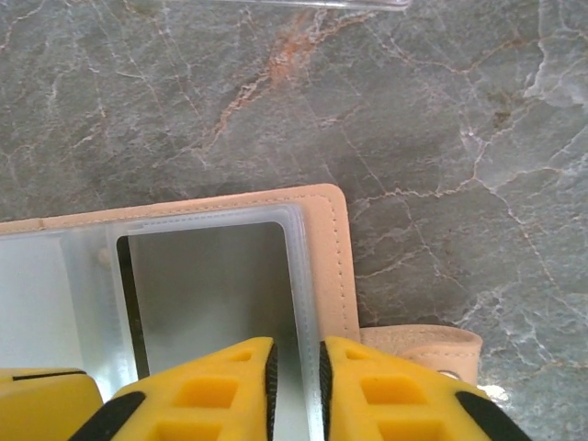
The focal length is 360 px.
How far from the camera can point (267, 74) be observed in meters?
0.101

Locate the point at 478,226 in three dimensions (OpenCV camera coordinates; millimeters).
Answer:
(47, 2, 93)

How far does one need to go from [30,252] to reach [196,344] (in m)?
0.069

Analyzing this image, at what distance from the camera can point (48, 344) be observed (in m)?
0.125

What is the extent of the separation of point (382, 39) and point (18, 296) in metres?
0.146

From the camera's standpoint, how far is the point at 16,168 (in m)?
0.125

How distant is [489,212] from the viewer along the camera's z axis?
0.092 m

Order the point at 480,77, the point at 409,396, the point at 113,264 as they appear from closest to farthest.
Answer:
the point at 409,396
the point at 480,77
the point at 113,264

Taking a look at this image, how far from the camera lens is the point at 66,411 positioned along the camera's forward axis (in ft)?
0.257

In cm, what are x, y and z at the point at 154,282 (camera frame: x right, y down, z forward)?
(-4.3, 2.0, 10.9)

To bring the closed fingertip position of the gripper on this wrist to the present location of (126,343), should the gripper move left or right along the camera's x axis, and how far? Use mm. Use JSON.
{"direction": "left", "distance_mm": 55}

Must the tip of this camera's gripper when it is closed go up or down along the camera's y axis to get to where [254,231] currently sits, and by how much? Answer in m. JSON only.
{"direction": "up", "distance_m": 0.031}

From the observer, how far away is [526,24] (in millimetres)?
85

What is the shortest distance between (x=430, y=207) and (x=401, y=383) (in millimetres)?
46

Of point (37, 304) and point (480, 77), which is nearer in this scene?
point (480, 77)

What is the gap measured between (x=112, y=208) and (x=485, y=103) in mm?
115

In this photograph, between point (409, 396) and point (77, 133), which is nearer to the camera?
point (409, 396)

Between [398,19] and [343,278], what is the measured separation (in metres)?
0.069

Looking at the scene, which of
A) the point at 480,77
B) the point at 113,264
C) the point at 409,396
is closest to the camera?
the point at 409,396

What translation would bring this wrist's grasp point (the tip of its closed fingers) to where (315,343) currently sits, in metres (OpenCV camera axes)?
(0.005, -0.001, 0.005)

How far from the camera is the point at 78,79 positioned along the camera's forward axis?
0.115 meters

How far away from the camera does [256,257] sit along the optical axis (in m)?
0.101

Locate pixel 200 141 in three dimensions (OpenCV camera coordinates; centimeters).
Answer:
(-2.9, -2.3, 10.8)

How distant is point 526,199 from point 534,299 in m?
0.026

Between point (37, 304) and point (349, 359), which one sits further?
point (37, 304)

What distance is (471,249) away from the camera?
0.307 ft

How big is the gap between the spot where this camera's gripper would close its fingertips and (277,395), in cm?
1.8
